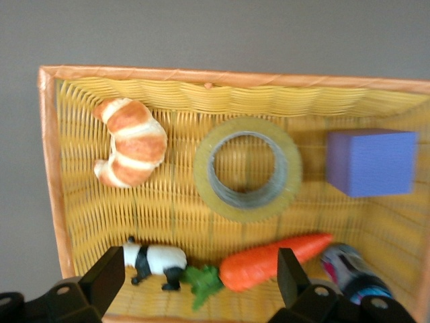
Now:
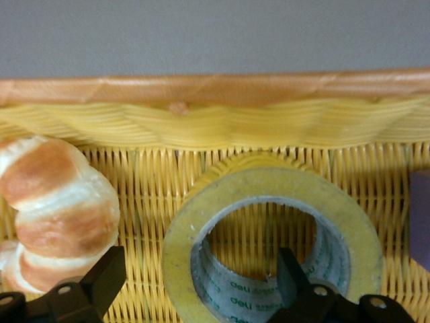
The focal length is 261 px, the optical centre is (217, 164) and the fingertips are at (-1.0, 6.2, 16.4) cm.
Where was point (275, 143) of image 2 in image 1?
[254, 111]
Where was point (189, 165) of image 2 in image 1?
[205, 122]
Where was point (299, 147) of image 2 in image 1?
[268, 115]
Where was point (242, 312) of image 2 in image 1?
[232, 200]
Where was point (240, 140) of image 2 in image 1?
[235, 108]
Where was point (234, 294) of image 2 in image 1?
[228, 194]
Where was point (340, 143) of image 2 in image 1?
[290, 114]
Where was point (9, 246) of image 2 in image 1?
[99, 162]
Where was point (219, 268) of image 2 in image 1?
[219, 183]
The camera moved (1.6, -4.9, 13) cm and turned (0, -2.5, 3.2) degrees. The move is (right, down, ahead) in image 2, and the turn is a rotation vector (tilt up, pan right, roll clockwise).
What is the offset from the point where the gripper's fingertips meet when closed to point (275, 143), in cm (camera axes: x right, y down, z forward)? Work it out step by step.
In image 1: (254, 111)
Lens distortion: small
Corrected for the turn = (254, 111) rotated by (0, 2.5, -3.2) degrees = (263, 108)
Shift in y = 108 - 143 = -35 px
Pixels from centre = 108 - 164 = -56 px
Depth = (focal length × move down - pixels from centre × move ahead) / shift = (261 × (-4.9) - (-56) × 13) / (-35) = (-1278.9 - (-728)) / (-35) = -550.9 / (-35) = 15.7 cm
Right of the camera = (x - centre x) × depth / focal length = (275 - 217) × 15.7 / 261 = 3.5 cm
Down from the camera = (y - centre y) × depth / focal length = (143 - 164) × 15.7 / 261 = -1.3 cm
From the fingertips = (right, down, depth) - fingertips = (3.5, -1.3, 15.7) - (-1.0, 6.2, 16.4) = (4.5, -7.5, -0.7) cm
Between the fingers? no
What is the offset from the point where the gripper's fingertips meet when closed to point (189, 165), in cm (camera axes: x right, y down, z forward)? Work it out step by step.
In image 1: (205, 122)
Lens distortion: small
Corrected for the turn = (205, 122) rotated by (0, 2.5, -3.2) degrees = (214, 122)
Shift in y = 122 - 165 = -43 px
Pixels from centre = 122 - 164 = -42 px
Depth = (focal length × move down - pixels from centre × move ahead) / shift = (261 × (-4.9) - (-42) × 13) / (-43) = (-1278.9 - (-546)) / (-43) = -732.9 / (-43) = 17.0 cm
Right of the camera = (x - centre x) × depth / focal length = (189 - 217) × 17.0 / 261 = -1.8 cm
Down from the camera = (y - centre y) × depth / focal length = (165 - 164) × 17.0 / 261 = 0.1 cm
From the fingertips = (right, down, depth) - fingertips = (-1.8, 0.1, 17.0) - (-1.0, 6.2, 16.4) = (-0.8, -6.1, 0.6) cm
Between the fingers? no
